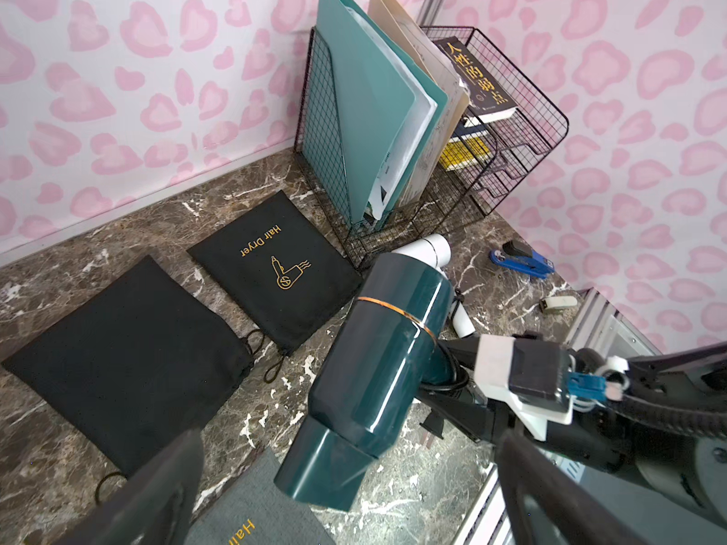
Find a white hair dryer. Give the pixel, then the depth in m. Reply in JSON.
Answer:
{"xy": [431, 245], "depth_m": 0.608}

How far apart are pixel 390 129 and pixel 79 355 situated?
0.51m

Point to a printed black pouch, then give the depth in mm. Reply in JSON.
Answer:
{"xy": [281, 273], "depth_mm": 547}

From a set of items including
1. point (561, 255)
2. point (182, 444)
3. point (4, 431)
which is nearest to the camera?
point (182, 444)

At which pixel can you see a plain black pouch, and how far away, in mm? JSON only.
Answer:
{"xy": [124, 359], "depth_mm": 404}

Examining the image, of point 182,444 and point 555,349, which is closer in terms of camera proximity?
point 182,444

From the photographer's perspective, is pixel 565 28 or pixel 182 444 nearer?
pixel 182 444

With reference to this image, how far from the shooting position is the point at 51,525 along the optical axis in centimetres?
32.7

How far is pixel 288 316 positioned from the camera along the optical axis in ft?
1.68

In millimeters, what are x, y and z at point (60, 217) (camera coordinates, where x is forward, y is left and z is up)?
(464, 489, 83)

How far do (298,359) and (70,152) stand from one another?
436 millimetres

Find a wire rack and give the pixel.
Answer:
(534, 122)

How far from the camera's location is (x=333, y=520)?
419mm

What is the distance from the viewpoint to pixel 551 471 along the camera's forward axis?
75 millimetres

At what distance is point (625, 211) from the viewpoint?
27.47 inches

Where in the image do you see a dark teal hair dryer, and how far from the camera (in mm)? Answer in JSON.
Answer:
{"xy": [384, 359], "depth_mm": 194}

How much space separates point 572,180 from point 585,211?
0.250 feet

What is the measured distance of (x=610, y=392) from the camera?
17.4cm

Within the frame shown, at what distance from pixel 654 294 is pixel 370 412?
86.0cm

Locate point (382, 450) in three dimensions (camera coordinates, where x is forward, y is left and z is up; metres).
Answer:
(0.191, -0.011, -0.103)

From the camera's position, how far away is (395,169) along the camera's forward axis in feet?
1.62

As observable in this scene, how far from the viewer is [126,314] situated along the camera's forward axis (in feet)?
1.41
